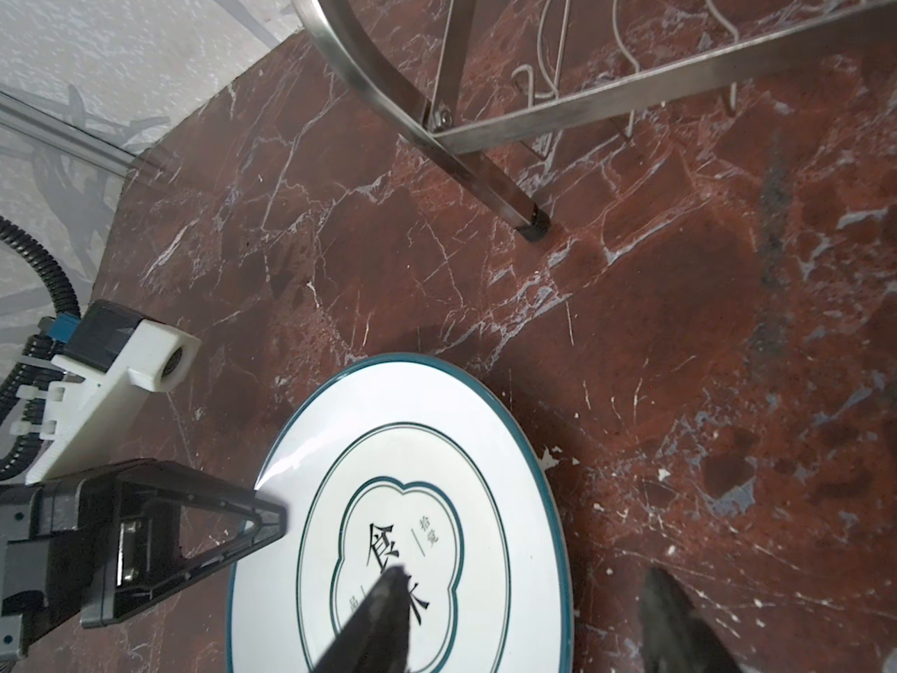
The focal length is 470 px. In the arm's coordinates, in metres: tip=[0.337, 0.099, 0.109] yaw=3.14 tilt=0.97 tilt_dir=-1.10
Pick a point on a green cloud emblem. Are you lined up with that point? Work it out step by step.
Green cloud emblem: pixel (403, 536)
Where the gripper would land if lowered vertically: (664, 551)
Offset right in the image ≈ -0.127 m
Offset up in the image ≈ 0.003 m
Image right, in the arm's axes = (cos(yaw), sin(yaw)) = (cos(3.14), sin(3.14)) = (-1.000, 0.002)
Image up, in the arm's axes = (-sin(yaw), cos(yaw)) = (-0.002, -1.000)
Move = offset right × image right + offset up × image up = -0.127 × (-1.000, 0.002) + 0.003 × (-0.002, -1.000) = (0.127, -0.003) m
Goal = tip + move = (0.337, 0.099) + (0.127, -0.003) = (0.464, 0.096) m
Distance to move = √(0.127² + (-0.003)²) = 0.127 m
Lined up (within 0.02 m)? 0.127 ≥ 0.02, so no
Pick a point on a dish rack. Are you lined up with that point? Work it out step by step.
Dish rack: pixel (698, 64)
Where the gripper would land if lowered vertically: (664, 551)
Offset right in the image ≈ 0.049 m
Offset up in the image ≈ 0.113 m
Image right, in the arm's axes = (cos(yaw), sin(yaw)) = (cos(3.14), sin(3.14)) = (-1.000, 0.002)
Image up, in the arm's axes = (-sin(yaw), cos(yaw)) = (-0.002, -1.000)
Move = offset right × image right + offset up × image up = 0.049 × (-1.000, 0.002) + 0.113 × (-0.002, -1.000) = (-0.049, -0.113) m
Goal = tip + move = (0.337, 0.099) + (-0.049, -0.113) = (0.288, -0.014) m
Distance to move = √((-0.049)² + (-0.113)²) = 0.123 m
Lined up (within 0.02 m)? 0.123 ≥ 0.02, so no
